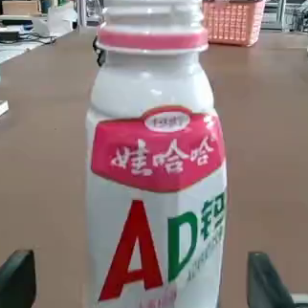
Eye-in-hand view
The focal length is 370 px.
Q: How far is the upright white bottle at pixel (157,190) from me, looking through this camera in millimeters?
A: Approximately 132 mm.
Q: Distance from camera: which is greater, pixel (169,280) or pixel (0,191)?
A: Pixel (0,191).
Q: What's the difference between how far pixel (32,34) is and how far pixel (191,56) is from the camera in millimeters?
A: Approximately 1438 mm.
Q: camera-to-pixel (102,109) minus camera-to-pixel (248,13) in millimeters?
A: Approximately -1204 mm.
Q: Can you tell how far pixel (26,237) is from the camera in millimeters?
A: Approximately 322 mm.
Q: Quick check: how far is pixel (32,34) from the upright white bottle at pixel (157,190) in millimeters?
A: Approximately 1609 mm.
